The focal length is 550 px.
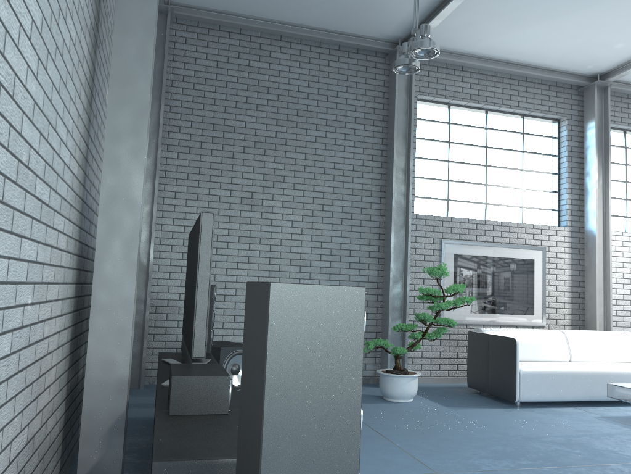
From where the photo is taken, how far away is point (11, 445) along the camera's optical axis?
174 centimetres

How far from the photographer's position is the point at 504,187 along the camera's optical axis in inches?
283

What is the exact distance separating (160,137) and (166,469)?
443cm

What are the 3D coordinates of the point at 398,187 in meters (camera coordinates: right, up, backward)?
(0.96, 0.57, -6.34)

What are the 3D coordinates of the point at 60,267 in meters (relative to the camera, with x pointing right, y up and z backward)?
(-1.10, -0.13, -2.37)

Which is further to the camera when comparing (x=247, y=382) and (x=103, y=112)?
(x=103, y=112)

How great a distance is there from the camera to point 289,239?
6161 mm

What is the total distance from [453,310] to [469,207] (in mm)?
1377

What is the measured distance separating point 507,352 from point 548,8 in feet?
11.5

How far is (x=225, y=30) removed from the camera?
6163 millimetres

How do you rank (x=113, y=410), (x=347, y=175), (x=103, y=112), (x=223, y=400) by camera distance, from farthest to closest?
1. (x=347, y=175)
2. (x=103, y=112)
3. (x=113, y=410)
4. (x=223, y=400)

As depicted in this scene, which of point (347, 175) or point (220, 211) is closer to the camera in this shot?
point (220, 211)

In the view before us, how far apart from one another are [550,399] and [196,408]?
4.21m

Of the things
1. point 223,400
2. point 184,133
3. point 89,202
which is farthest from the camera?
point 184,133

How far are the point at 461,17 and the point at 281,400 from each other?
5.64 m

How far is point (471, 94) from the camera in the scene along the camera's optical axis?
22.8 ft

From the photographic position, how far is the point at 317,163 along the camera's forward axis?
6326mm

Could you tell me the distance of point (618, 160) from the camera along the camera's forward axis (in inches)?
305

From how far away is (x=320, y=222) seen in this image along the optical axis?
6275 millimetres

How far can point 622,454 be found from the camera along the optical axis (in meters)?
3.77

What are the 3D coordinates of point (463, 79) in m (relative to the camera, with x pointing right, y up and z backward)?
(1.88, 1.99, -6.94)

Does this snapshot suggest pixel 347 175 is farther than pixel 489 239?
No

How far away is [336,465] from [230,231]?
16.1 ft
